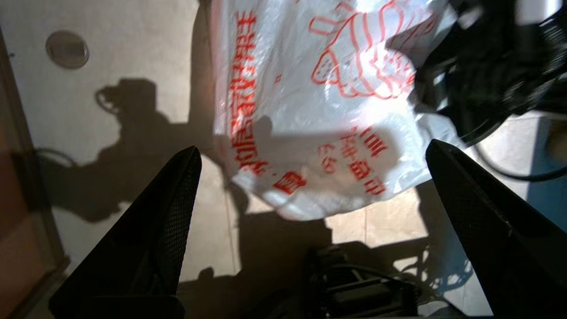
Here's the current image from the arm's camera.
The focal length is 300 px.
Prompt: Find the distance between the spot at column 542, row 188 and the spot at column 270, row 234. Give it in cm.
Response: 75.9 centimetres

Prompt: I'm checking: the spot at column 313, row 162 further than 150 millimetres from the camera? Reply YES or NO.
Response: YES

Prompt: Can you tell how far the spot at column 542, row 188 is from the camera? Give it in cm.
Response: 80.6 centimetres

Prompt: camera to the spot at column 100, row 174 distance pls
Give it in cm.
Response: 55.4 centimetres

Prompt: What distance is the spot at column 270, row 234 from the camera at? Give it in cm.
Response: 65.2 centimetres

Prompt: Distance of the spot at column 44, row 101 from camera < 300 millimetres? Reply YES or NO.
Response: NO

